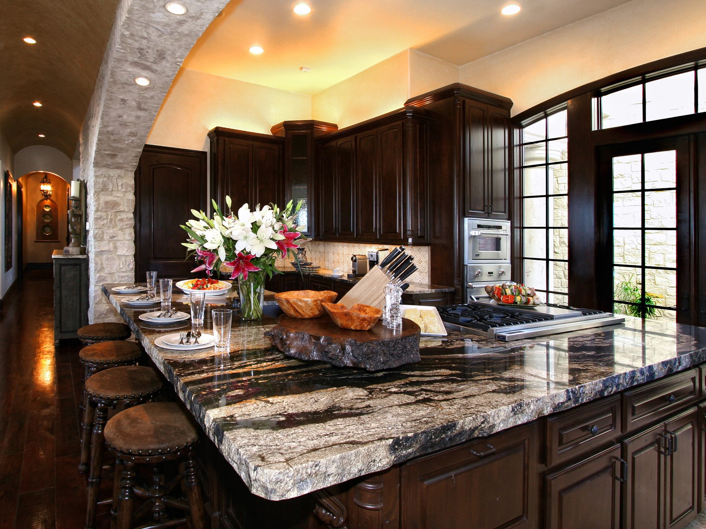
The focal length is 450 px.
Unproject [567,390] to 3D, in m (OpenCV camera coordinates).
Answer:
(0.59, 0.35, 1.24)

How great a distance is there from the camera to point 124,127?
13.0 feet

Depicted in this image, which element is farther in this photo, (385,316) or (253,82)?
(253,82)

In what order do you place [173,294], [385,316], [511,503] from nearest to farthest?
1. [511,503]
2. [385,316]
3. [173,294]

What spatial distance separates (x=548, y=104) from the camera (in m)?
4.33

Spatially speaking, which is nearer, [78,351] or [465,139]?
[465,139]

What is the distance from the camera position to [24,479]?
2438 mm

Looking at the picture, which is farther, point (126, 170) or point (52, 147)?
point (52, 147)

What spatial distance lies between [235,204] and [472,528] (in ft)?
16.2

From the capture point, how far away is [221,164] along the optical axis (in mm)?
5495

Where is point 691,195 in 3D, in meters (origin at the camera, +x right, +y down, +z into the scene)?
(2.56, -0.53, 3.41)

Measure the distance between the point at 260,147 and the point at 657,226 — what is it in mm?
4390

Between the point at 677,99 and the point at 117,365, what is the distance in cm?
433

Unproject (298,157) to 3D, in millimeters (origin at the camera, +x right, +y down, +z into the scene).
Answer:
(-719, -1399, 5882)

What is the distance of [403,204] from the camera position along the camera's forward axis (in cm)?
465

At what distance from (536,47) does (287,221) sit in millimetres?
3759

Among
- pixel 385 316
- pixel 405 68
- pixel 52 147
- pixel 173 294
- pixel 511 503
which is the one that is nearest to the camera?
pixel 511 503

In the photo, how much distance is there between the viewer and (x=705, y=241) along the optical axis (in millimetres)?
3353

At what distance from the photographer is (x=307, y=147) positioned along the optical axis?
19.2 ft

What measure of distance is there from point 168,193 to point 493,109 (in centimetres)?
385

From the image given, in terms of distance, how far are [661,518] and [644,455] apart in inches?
13.4

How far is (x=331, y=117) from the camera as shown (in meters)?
6.17

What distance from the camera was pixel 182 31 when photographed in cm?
253
